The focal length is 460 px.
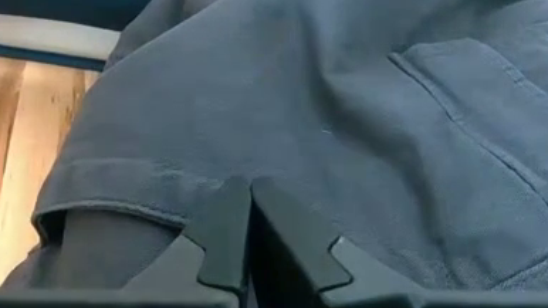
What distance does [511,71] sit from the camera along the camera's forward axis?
0.677 feet

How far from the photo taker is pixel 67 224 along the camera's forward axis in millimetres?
121

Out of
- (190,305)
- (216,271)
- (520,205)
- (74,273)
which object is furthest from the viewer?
(520,205)

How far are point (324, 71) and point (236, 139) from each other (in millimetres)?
46

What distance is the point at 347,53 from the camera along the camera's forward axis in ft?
0.574

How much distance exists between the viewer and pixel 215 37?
16.2cm

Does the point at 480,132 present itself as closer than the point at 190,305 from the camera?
No

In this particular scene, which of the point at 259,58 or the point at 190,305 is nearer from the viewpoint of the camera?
the point at 190,305

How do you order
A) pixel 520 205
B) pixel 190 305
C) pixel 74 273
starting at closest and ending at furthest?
1. pixel 190 305
2. pixel 74 273
3. pixel 520 205

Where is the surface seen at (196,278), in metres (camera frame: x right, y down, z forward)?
(-0.010, 0.016, 0.061)

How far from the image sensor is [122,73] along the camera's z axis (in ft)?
0.488

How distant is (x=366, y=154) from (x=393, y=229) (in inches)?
1.01

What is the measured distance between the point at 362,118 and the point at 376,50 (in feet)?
0.129

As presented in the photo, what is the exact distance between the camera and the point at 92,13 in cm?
31.9

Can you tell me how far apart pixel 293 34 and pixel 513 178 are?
0.089 metres

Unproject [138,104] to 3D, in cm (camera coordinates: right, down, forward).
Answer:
(-4.3, -1.6, 14.1)

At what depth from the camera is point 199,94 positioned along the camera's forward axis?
14.5cm

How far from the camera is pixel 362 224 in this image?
142 millimetres

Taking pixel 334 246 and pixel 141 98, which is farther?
pixel 141 98

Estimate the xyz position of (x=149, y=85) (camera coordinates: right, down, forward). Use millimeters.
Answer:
(-41, -22, 145)

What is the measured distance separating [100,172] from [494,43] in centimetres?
18.9

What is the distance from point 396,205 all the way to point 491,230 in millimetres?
29

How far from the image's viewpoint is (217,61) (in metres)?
0.155
